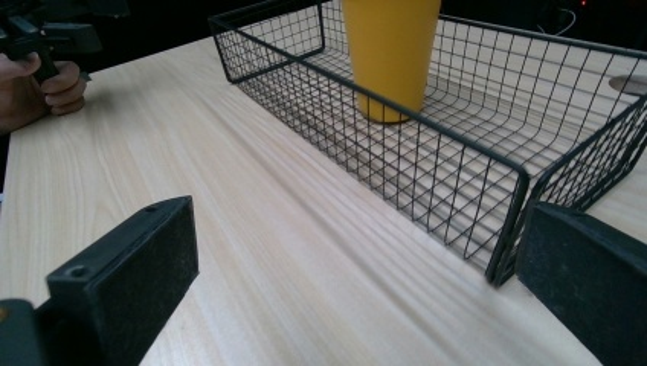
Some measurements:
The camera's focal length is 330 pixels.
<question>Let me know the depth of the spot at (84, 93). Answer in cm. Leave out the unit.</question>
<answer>45.1</answer>
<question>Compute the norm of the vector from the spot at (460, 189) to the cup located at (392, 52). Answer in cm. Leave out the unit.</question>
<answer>11.3</answer>
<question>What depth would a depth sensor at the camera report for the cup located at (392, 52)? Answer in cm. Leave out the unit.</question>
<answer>24.9</answer>
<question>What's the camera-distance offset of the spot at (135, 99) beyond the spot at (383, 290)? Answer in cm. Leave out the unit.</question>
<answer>23.3</answer>
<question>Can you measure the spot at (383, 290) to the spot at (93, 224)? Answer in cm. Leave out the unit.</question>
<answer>21.7</answer>
